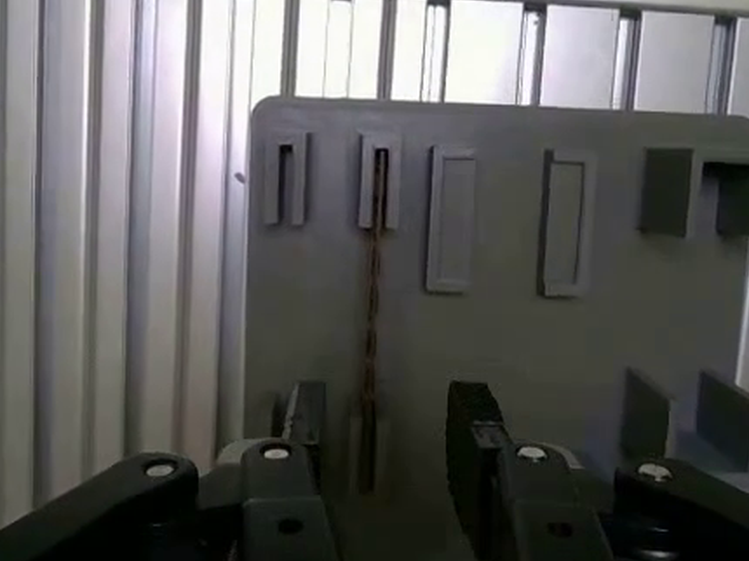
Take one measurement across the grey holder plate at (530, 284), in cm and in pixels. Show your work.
Real span ~ 20.7 cm
Opposite edges: (247, 335), (736, 353)
Apparent span = sqrt((736 - 247)**2 + (353 - 335)**2) = 489 px
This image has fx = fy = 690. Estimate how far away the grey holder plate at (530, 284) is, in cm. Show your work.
Depth = focal length * real span / apparent span = 690 * 20.7 / 489 = 29.2 cm
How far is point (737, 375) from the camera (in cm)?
29.4
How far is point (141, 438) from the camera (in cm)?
29.8
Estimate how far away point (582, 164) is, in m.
0.271
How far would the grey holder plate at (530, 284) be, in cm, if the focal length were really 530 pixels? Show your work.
Depth = focal length * real span / apparent span = 530 * 20.7 / 489 = 22.4 cm
